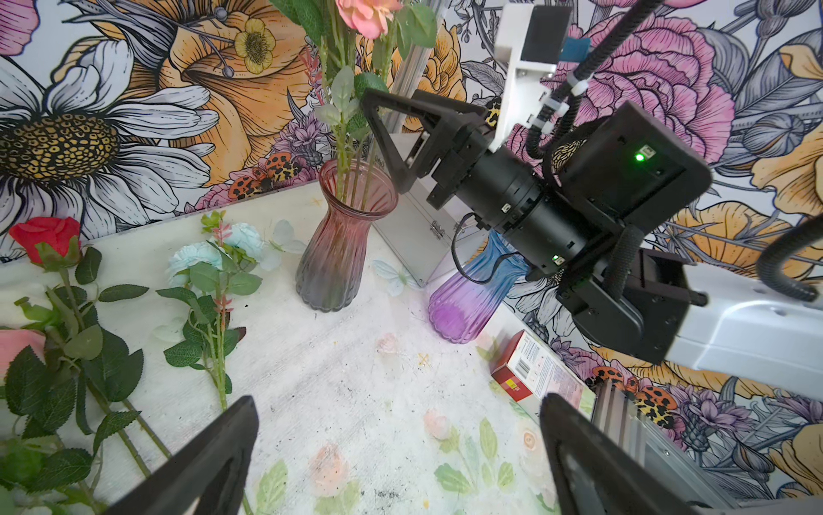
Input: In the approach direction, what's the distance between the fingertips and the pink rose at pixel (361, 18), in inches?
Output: Around 8.7 inches
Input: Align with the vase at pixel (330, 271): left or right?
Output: Left
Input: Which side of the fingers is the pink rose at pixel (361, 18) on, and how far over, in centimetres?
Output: Left: 3.3 centimetres
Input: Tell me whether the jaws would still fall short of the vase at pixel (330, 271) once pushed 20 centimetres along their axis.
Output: Yes
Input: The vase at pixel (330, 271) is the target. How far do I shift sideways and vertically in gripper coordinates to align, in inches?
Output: Left: 4.0 inches, down: 4.8 inches
